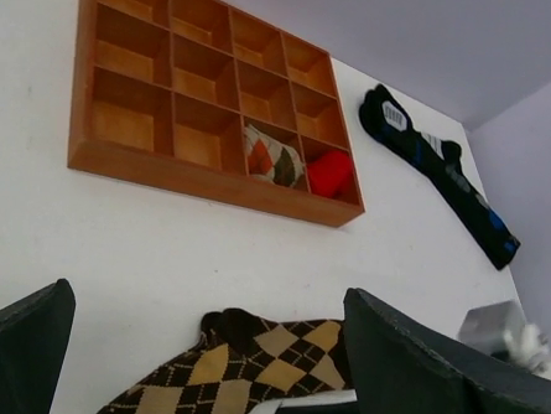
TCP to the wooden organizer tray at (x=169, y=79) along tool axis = 37.2 cm.
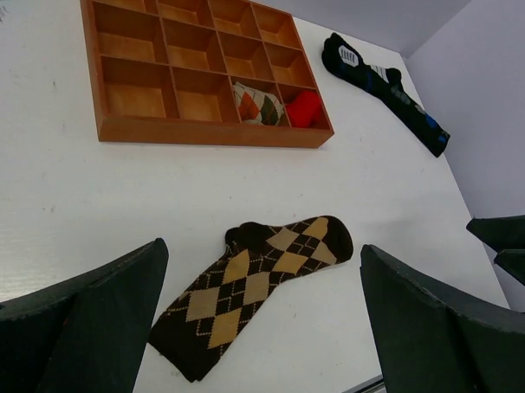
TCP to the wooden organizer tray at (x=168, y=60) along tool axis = 35.2 cm.
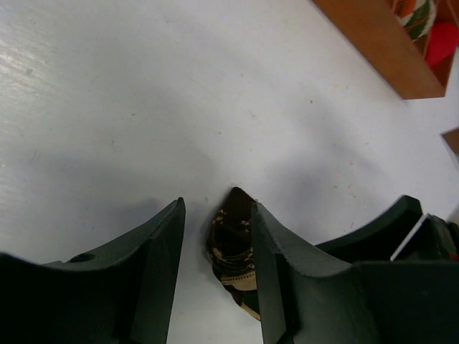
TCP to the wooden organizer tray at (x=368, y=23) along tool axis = 19.3 cm.
